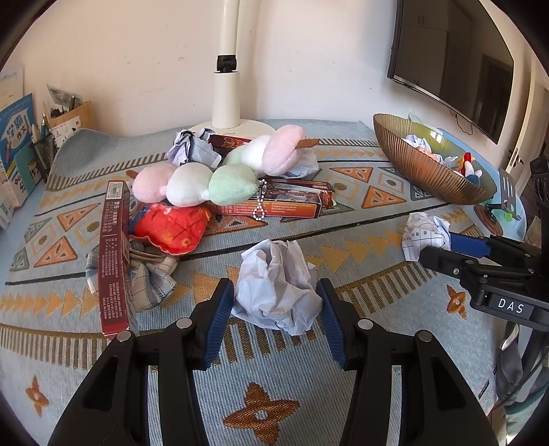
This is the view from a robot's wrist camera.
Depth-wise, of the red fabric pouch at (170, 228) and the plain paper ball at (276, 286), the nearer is the plain paper ball.
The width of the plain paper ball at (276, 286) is 1.5 inches.
